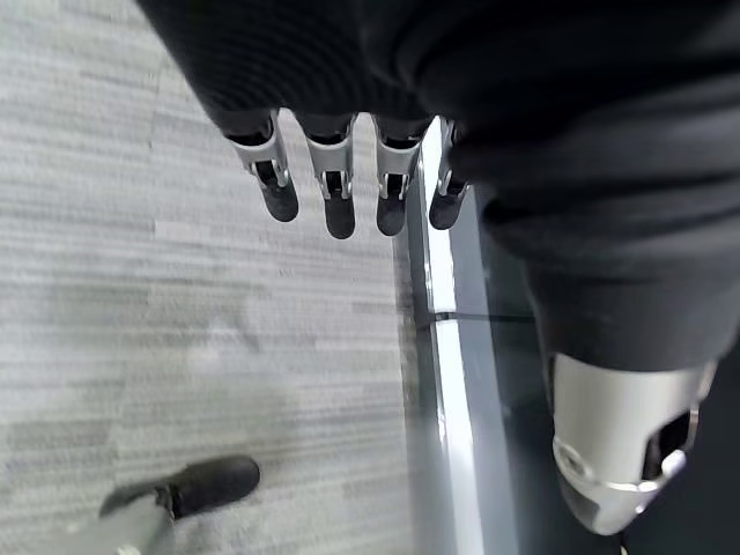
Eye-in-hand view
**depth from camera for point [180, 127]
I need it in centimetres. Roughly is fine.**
It's about 55 cm away.

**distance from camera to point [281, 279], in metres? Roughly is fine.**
Close to 0.56 m.

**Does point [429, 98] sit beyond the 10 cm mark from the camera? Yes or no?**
no

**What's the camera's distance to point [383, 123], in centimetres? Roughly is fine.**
I'd estimate 12 cm.

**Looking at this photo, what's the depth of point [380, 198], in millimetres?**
Somewhere near 179 mm.

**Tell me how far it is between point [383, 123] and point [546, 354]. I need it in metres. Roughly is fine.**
It comes to 0.09 m.

